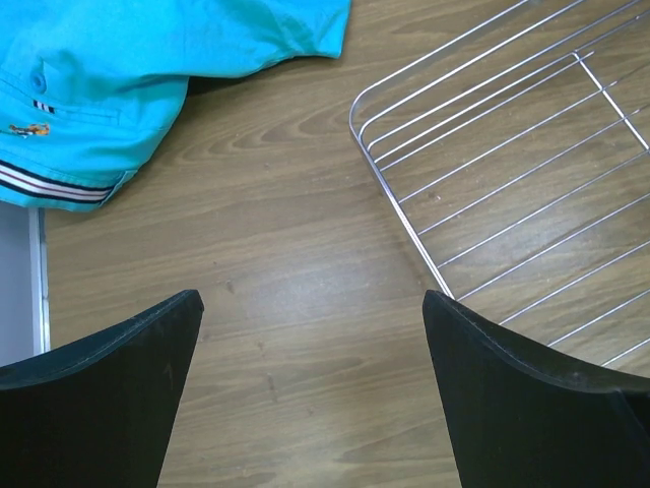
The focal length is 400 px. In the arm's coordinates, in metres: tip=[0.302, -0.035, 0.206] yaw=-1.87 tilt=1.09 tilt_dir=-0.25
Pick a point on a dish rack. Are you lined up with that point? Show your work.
Dish rack: pixel (504, 146)
Where the gripper would land if lowered vertically: (341, 319)
Error right in the image ≈ 0.144 m
Error up in the image ≈ 0.147 m
Image right, in the arm's axes = (cos(yaw), sin(yaw)) = (cos(-1.87), sin(-1.87)) = (-0.295, -0.956)
Image up, in the arm's axes = (-sin(yaw), cos(yaw)) = (0.956, -0.295)
Move = error right × image right + error up × image up = 0.144 × (-0.295, -0.956) + 0.147 × (0.956, -0.295) = (0.098, -0.181) m
Goal = tip + move = (0.302, -0.035) + (0.098, -0.181) = (0.400, -0.216) m
Distance to move = √(0.098² + (-0.181)²) = 0.206 m
Lined up (within 0.02 m)? 0.206 ≥ 0.02, so no
